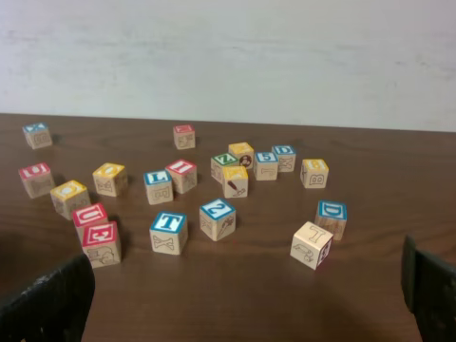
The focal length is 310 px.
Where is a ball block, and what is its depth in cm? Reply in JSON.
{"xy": [168, 227], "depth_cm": 30.8}
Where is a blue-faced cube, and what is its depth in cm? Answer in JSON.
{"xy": [331, 218], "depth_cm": 33.5}
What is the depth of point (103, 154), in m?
0.487
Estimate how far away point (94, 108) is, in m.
0.606
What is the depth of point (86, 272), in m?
0.090
